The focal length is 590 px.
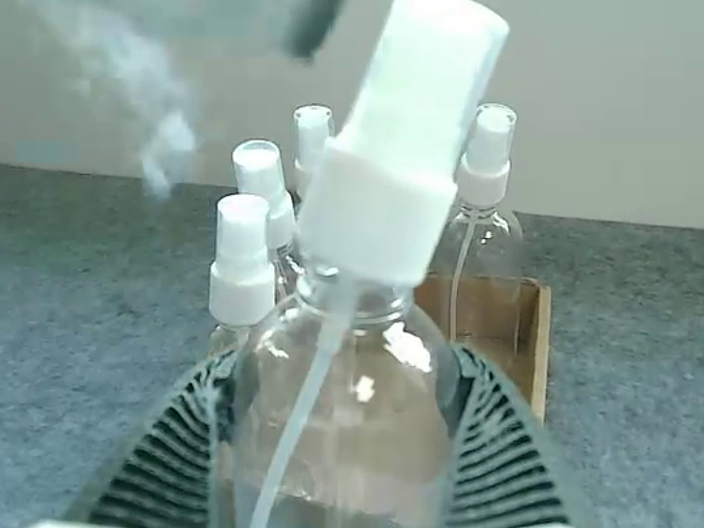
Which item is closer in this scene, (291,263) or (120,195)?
(291,263)

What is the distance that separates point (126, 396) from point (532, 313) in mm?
227

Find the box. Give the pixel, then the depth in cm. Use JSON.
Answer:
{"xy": [508, 313], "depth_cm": 32.1}

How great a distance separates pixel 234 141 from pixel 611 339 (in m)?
0.36

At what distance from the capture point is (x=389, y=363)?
0.343ft

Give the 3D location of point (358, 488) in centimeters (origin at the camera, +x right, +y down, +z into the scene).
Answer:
(0.1, 4.0, 10.5)

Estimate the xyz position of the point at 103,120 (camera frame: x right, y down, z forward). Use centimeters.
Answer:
(-24.0, -13.8, 57.4)

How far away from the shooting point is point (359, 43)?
1.458ft

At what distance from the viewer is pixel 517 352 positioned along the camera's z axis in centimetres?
32.6

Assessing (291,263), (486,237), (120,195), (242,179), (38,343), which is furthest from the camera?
(120,195)

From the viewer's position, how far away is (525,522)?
0.260 ft

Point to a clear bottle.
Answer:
(338, 455)

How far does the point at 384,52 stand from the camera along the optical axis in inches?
3.44

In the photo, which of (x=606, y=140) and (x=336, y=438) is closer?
(x=336, y=438)

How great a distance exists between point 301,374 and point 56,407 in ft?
0.90

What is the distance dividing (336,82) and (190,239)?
0.17 m

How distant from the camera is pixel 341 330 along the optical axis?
0.338ft

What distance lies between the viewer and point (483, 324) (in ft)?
1.08

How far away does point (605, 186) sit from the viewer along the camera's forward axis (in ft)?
1.43
